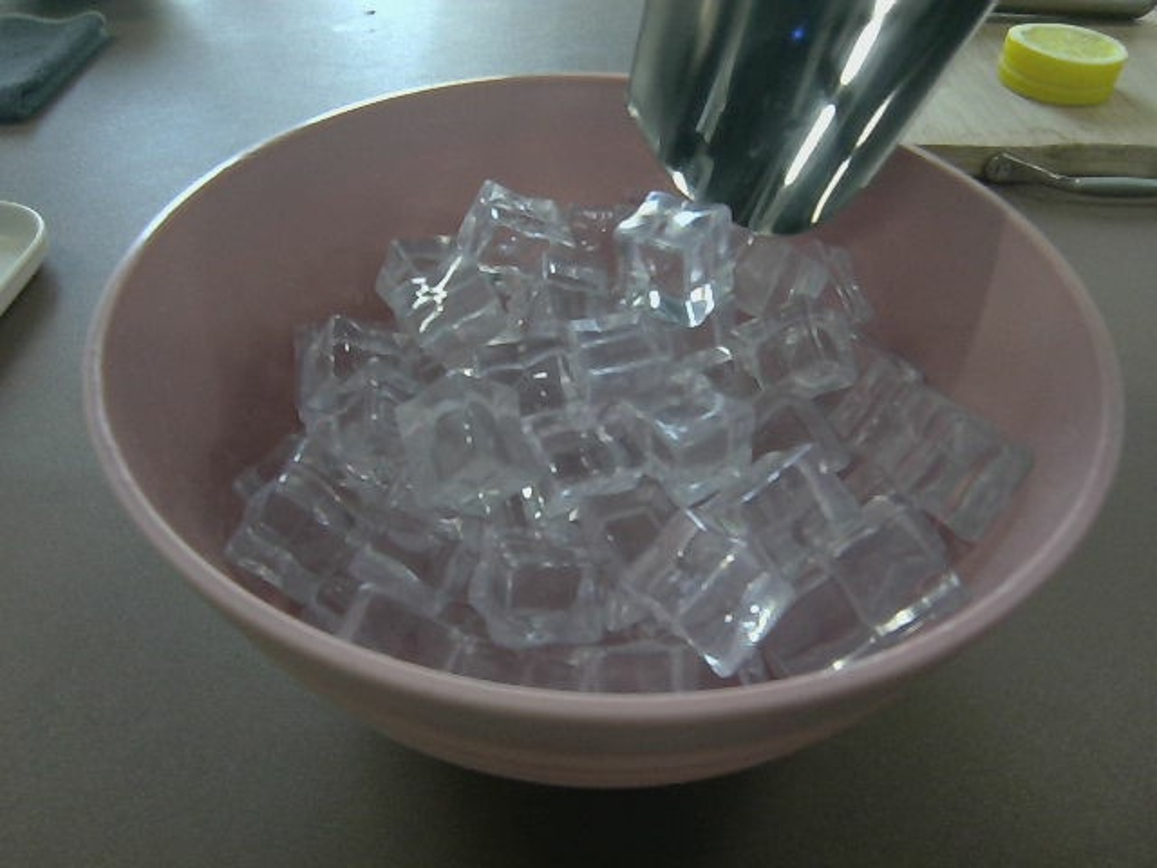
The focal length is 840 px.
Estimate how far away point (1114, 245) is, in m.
0.367
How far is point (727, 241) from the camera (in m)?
0.211
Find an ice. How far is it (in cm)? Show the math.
Position in the image: (677, 263)
Endpoints: (619, 247), (730, 271)
Size in pixels = sqrt((730 - 619)**2 + (271 - 247)**2) = 114 px
True size ~ 2.9 cm
Depth = focal length * true size / size in pixels = 840 * 2.9 / 114 = 21.4 cm
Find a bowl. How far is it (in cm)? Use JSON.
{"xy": [272, 245], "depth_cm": 21.7}
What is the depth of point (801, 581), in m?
0.168
